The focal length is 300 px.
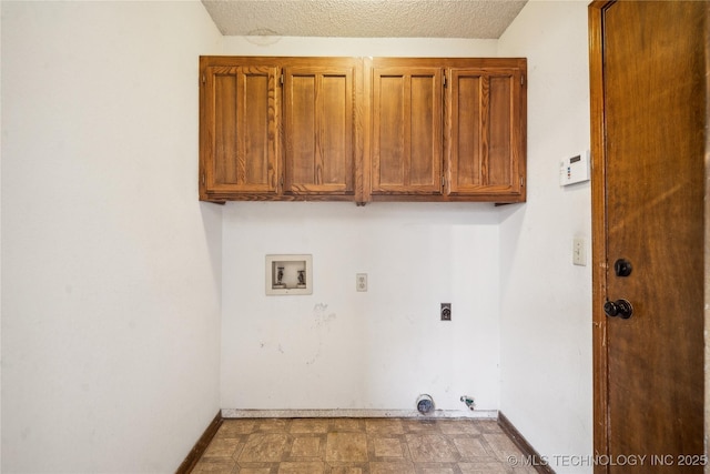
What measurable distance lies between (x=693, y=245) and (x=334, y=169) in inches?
56.0

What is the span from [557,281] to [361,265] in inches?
43.2

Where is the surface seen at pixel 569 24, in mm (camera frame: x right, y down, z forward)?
(953, -941, 1322)

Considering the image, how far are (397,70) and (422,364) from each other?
6.01 ft

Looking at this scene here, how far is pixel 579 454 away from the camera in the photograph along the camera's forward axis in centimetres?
128

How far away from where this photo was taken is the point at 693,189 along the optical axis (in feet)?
2.81

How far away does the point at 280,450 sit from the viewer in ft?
5.48

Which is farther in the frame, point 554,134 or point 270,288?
point 270,288

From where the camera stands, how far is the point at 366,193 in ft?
5.48

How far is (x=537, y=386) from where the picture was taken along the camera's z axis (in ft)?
5.18

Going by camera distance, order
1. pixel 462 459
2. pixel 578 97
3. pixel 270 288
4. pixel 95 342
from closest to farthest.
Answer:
pixel 95 342 → pixel 578 97 → pixel 462 459 → pixel 270 288

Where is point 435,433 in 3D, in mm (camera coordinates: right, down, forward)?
(492, 1202, 1823)

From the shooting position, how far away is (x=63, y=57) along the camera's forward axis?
86 cm

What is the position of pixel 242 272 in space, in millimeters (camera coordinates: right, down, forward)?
(-754, 238, 1996)

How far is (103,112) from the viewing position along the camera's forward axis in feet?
3.26

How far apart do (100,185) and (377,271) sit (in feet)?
4.87

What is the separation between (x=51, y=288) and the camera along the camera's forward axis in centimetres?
83

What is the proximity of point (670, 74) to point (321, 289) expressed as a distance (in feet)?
6.00

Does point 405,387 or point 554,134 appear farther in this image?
point 405,387

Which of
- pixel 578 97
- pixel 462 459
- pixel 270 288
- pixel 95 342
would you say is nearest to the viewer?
pixel 95 342

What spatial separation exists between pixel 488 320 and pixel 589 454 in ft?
2.80

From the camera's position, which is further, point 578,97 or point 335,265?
point 335,265

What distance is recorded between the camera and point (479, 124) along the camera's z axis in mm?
1666
